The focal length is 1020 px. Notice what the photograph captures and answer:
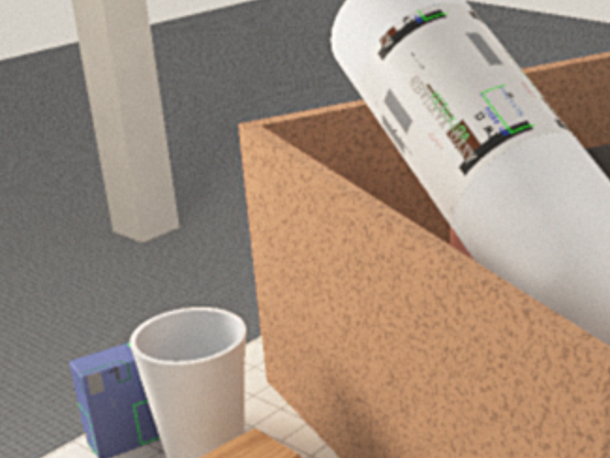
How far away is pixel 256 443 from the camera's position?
0.651 meters

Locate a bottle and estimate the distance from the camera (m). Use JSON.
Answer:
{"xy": [498, 154], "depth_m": 0.551}

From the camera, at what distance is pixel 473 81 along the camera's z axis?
0.579m

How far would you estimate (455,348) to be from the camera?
0.550 m

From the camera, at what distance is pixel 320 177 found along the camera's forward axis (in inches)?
25.82

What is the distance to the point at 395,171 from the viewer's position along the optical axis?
823 millimetres

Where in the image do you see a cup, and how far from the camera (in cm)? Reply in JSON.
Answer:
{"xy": [194, 389], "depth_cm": 69.2}

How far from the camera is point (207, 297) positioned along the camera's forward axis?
9.664ft

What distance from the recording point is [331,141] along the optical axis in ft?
2.581
